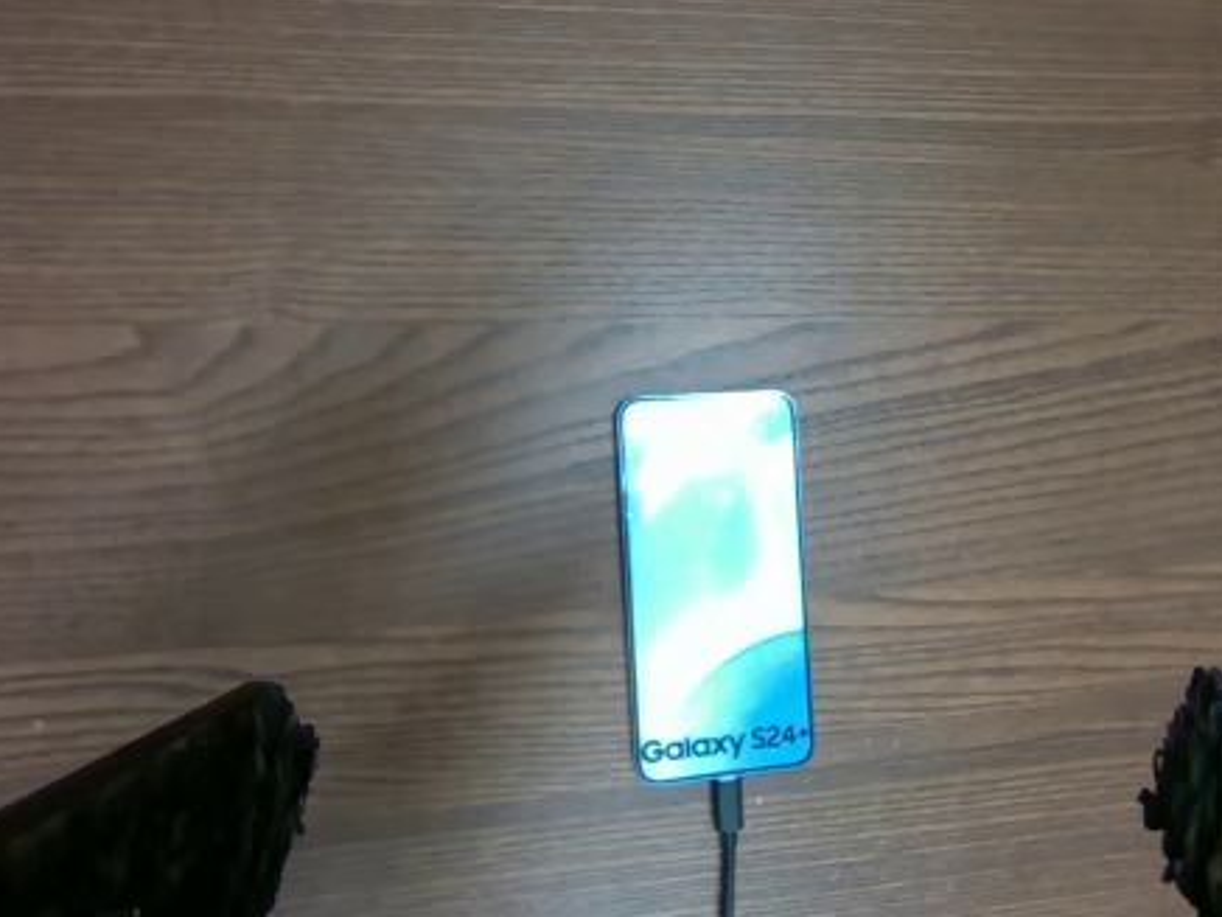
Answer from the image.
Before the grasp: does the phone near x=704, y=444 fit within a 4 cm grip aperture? No
